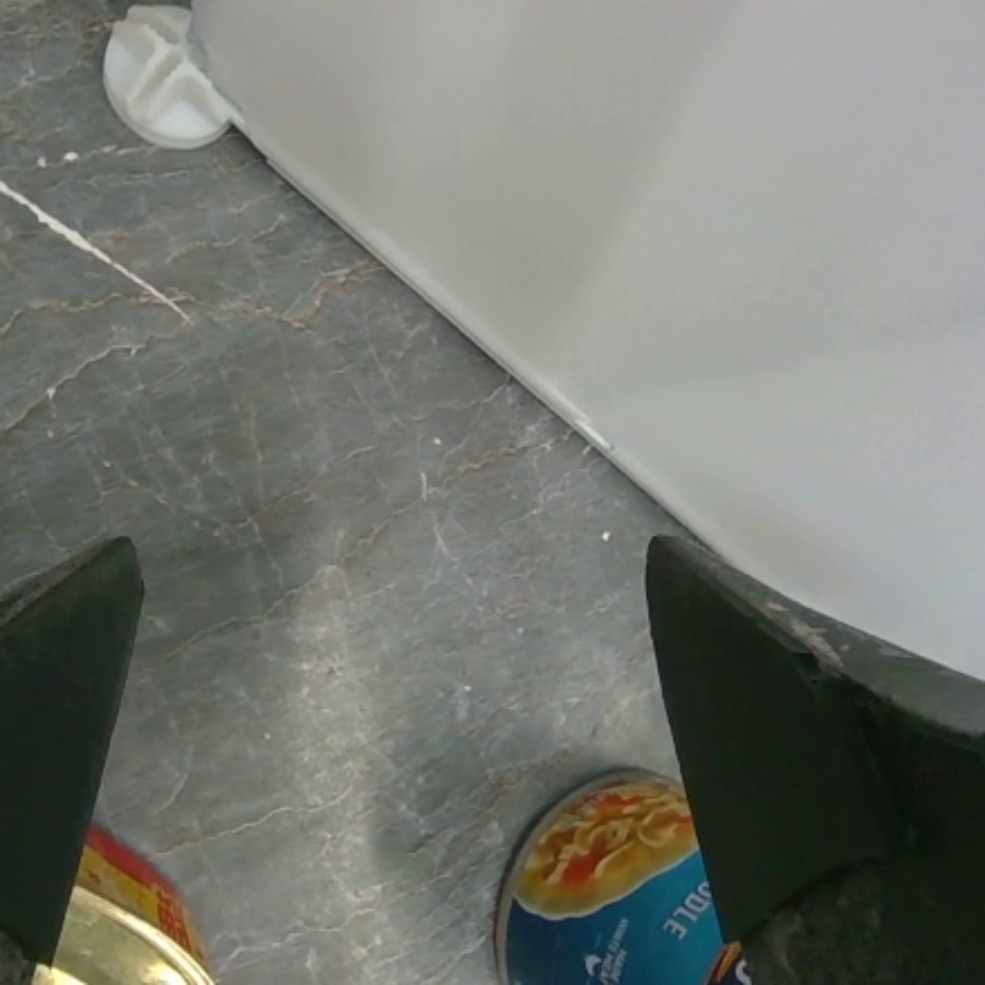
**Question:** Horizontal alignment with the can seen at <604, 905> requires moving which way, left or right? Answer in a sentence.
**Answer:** To reach the can seen at <604, 905>, the hand has to go right.

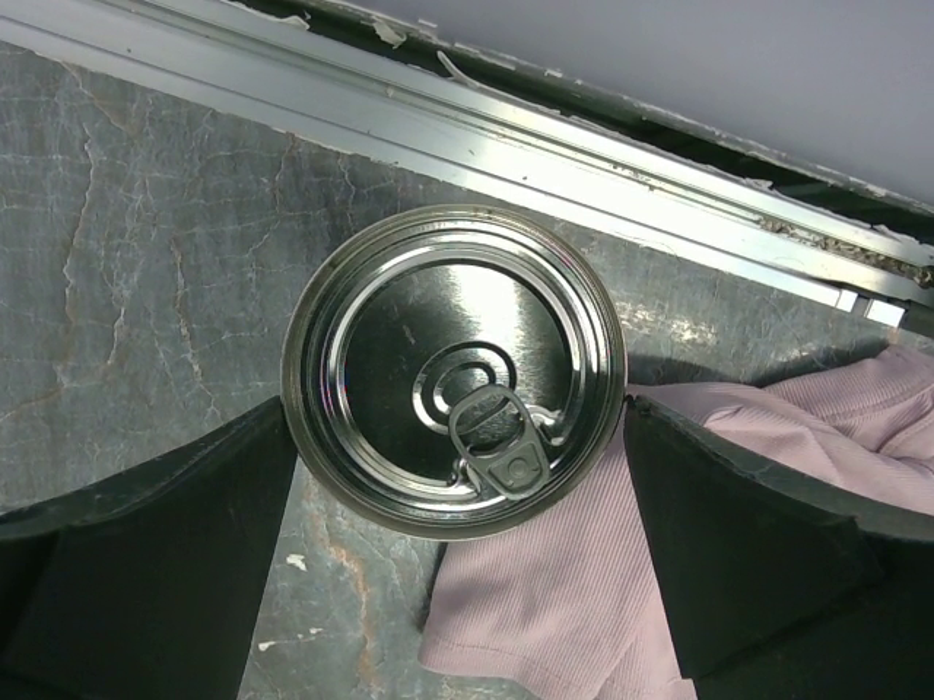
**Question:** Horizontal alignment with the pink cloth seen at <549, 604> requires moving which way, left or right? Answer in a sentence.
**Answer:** To reach the pink cloth seen at <549, 604>, the hand has to go right.

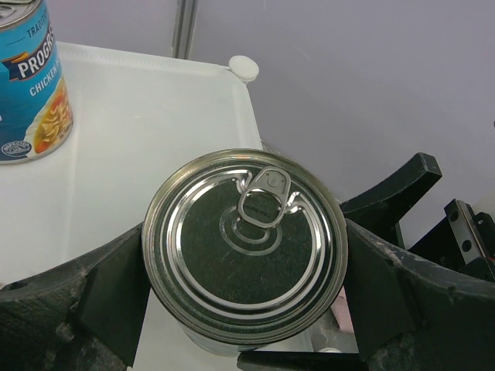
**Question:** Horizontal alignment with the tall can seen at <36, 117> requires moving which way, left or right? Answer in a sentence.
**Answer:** To reach the tall can seen at <36, 117>, the hand has to go left.

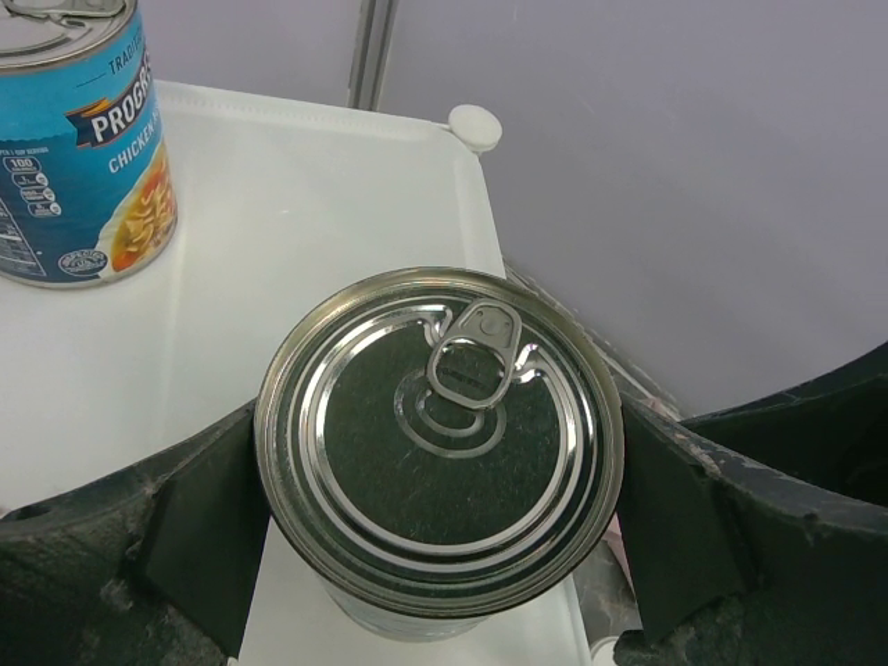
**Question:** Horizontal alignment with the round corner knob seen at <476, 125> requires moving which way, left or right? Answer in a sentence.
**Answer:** To reach the round corner knob seen at <476, 125>, the hand has to go right.

